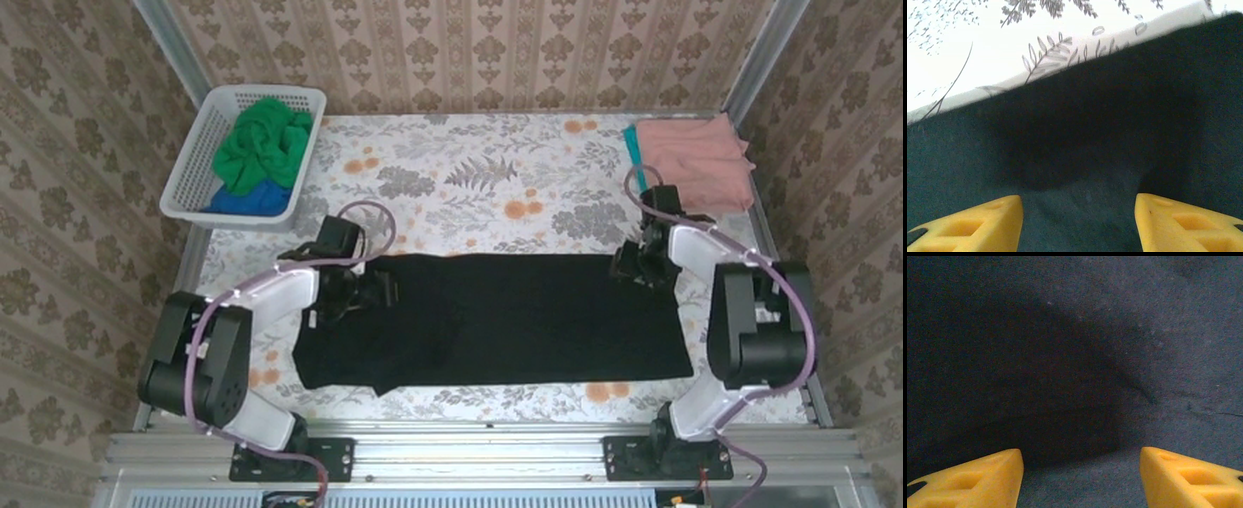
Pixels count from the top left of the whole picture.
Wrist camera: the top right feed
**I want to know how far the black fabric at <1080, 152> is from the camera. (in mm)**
93

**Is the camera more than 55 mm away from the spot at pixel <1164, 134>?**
Yep

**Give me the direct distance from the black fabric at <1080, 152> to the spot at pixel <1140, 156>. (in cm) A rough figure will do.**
3

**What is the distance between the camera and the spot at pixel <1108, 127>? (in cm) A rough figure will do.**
9

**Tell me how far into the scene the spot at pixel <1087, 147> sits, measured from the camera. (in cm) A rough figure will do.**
9

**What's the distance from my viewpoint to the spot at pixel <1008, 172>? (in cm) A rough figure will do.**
10

